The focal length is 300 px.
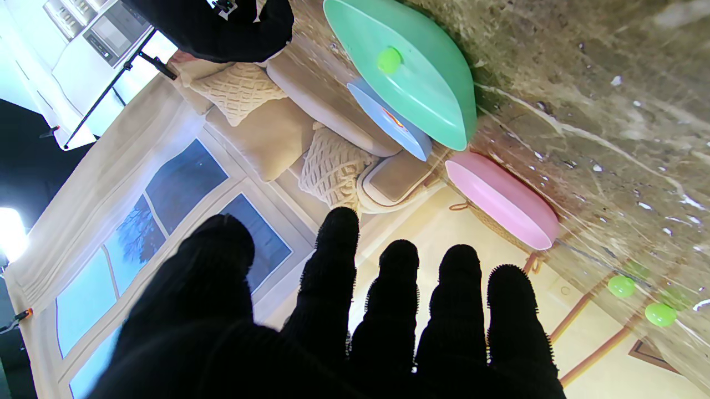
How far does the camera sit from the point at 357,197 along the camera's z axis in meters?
0.68

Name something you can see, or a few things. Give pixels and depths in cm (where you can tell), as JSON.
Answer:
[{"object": "pink dish", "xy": [502, 200]}, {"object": "green dish", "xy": [421, 83], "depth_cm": 25.0}]

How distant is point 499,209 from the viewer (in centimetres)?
35.8

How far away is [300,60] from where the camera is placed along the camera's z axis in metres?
0.65

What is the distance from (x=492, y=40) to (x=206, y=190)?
77.7cm

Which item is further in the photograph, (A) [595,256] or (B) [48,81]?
(B) [48,81]

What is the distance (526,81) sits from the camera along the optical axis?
0.500 ft

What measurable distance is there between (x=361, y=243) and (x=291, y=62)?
1.579 feet

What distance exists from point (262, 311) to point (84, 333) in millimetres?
505

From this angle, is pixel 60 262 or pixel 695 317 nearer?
pixel 695 317

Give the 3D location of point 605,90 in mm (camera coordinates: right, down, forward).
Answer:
(98, -45, 119)

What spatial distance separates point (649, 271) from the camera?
222mm

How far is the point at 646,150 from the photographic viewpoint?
12.8 centimetres

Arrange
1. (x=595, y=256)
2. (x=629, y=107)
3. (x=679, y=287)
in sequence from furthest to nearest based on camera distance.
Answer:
(x=595, y=256) > (x=679, y=287) > (x=629, y=107)

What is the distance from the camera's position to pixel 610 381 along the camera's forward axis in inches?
18.71

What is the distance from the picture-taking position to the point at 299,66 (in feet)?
2.40

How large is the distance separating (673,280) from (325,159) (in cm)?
61.8

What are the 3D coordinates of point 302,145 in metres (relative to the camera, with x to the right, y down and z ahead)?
(-0.142, -0.148, 0.765)
